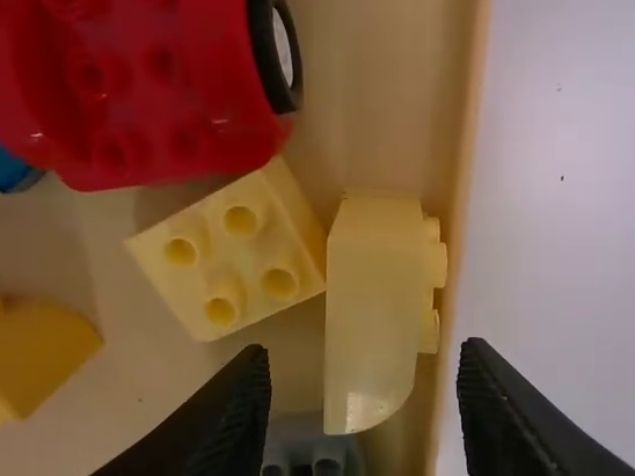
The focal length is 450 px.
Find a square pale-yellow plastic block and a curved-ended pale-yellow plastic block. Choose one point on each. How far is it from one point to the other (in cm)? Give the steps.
Square pale-yellow plastic block: pixel (257, 247), depth: about 10.4 cm
Curved-ended pale-yellow plastic block: pixel (374, 297), depth: about 9.2 cm
Difference across the image: about 2.8 cm
Depth difference = 10.4 - 9.2 = 1.2 cm
Distance = sqrt(difference across the image^2 + depth difference^2) = sqrt(2.8^2 + 1.2^2) = 3.0 cm
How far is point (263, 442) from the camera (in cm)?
9.0
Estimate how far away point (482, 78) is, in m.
0.109
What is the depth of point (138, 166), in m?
0.092
